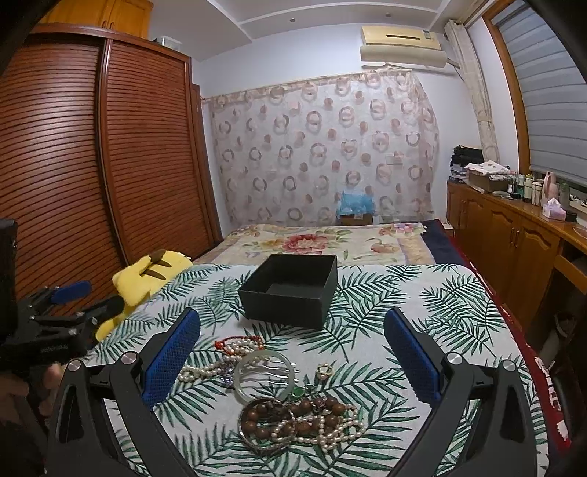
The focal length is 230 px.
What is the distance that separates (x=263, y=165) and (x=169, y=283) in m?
1.929

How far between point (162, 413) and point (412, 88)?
2.542 metres

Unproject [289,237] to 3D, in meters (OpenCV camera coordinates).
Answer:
(-0.021, -0.066, 1.479)

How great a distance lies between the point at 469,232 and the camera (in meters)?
1.468

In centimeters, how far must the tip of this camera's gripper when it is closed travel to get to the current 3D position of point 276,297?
18.0

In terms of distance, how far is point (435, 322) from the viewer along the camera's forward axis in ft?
0.874

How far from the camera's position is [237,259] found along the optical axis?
120.9cm

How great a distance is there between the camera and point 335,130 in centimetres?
192.3

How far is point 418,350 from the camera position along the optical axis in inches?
2.90

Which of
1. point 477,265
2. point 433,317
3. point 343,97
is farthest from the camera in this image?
point 343,97

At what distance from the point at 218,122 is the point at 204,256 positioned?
1679mm

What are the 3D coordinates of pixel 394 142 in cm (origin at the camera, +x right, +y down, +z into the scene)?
(96.3, -98.9, 180.8)

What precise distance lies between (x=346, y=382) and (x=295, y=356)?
0.077 meters

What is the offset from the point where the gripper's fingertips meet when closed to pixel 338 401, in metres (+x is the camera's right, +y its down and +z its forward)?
(0.044, 0.117, 0.054)

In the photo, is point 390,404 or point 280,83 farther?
point 280,83

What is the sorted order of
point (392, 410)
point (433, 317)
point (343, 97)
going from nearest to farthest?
point (392, 410), point (433, 317), point (343, 97)

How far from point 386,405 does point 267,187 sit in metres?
2.264

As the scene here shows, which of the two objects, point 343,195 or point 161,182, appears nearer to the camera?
point 161,182

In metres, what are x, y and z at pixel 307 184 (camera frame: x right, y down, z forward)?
(0.149, -0.622, 2.177)

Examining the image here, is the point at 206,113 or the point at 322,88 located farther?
the point at 206,113

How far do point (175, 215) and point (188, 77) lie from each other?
3.238ft

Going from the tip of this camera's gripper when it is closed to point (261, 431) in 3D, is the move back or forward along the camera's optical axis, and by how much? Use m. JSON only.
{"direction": "forward", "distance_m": 0.033}

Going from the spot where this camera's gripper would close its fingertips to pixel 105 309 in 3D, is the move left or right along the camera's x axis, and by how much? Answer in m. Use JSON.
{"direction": "left", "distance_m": 0.153}

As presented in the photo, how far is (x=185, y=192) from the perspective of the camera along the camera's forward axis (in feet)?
4.110

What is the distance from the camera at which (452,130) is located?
1574mm

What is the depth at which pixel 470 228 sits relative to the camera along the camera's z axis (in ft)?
4.755

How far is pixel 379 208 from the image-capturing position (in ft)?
6.858
